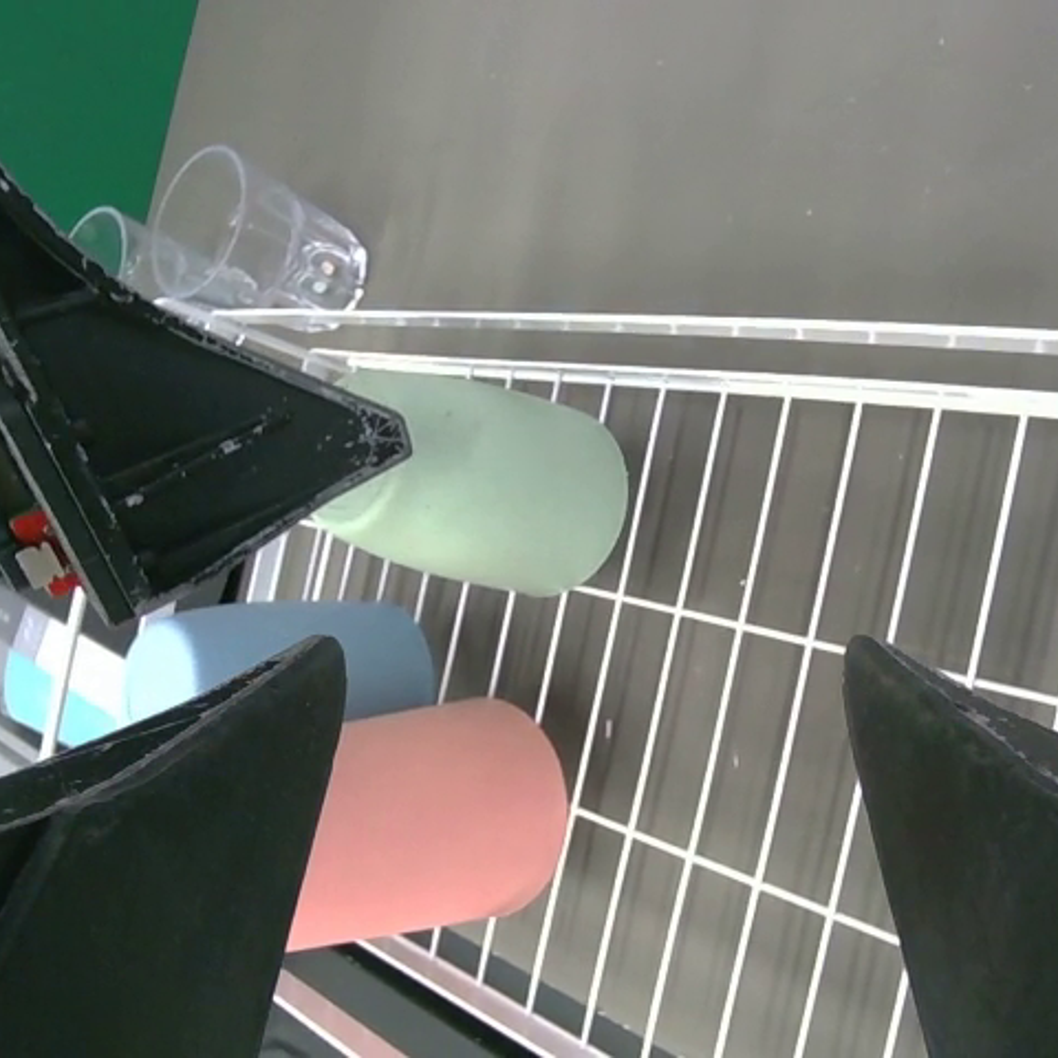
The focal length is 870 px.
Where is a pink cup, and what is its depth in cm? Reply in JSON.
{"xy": [441, 827], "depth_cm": 28.9}
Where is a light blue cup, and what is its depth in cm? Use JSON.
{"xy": [190, 651], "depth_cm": 30.6}
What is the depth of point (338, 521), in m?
0.261
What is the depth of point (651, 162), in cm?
40.9
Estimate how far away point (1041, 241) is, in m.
0.310
